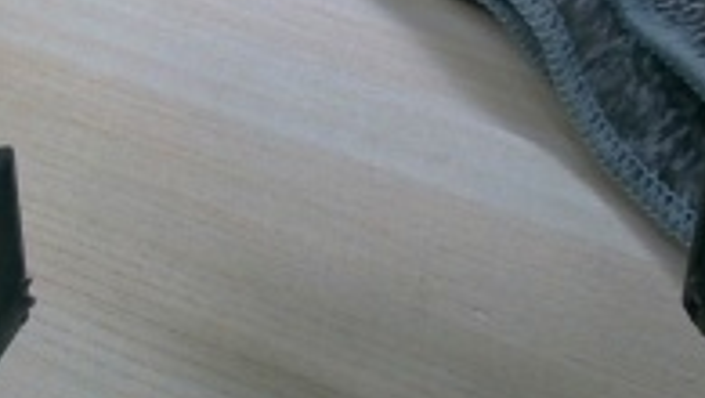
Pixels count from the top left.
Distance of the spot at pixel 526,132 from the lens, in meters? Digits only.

0.145

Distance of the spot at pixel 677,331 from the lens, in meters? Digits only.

0.134

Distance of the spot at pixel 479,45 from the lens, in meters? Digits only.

0.151

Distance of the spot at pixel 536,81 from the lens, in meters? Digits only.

0.149

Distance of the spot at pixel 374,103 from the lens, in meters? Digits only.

0.148

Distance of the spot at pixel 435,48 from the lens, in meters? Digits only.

0.151

